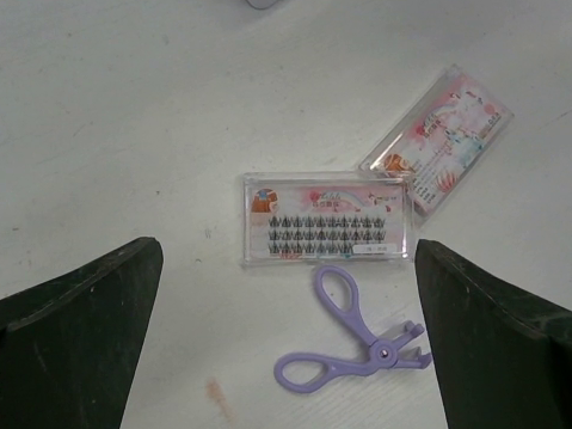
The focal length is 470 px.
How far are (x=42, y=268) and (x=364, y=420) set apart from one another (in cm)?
23.5

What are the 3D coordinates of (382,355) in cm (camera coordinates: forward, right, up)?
(30.9, 6.4, -9.2)

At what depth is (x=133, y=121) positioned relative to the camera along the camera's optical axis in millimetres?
337

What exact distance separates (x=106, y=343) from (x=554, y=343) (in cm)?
9.6

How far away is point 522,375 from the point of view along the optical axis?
0.252 ft

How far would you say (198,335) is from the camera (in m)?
0.31

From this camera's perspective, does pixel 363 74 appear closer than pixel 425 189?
No

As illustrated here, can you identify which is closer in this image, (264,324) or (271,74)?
(264,324)

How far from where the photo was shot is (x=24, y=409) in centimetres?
8.3

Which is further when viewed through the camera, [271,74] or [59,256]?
[271,74]

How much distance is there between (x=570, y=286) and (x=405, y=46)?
224 millimetres

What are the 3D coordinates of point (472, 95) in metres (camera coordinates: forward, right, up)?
(0.351, 0.143, 0.092)

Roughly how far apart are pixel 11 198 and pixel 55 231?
0.04 meters

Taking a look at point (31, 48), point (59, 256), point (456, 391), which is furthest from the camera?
point (31, 48)

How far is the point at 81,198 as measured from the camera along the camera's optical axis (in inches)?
12.73

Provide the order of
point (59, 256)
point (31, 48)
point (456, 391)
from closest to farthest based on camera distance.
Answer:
point (456, 391) → point (59, 256) → point (31, 48)

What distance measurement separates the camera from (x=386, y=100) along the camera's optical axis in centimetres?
35.9

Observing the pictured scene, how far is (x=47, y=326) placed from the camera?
0.293 ft

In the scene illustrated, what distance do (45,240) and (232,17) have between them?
212 mm

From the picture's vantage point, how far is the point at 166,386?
30.5cm

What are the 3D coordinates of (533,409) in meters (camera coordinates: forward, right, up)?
(0.073, 0.039, -0.031)

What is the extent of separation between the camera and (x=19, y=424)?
0.08 metres

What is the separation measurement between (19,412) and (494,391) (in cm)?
8.5
